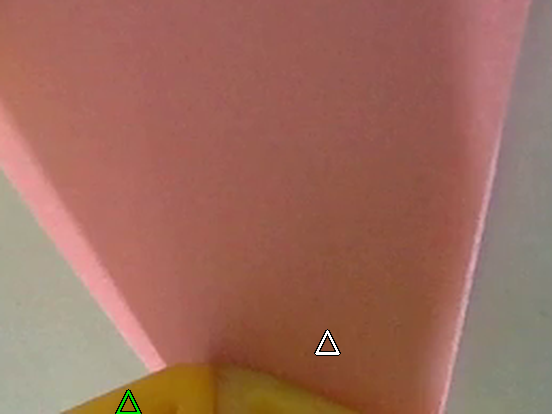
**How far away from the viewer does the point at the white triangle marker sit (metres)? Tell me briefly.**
0.085 m.

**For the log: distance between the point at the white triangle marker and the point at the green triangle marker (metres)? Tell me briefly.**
roughly 0.020 m

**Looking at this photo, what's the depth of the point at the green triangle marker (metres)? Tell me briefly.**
The point at the green triangle marker sits about 0.082 m away.

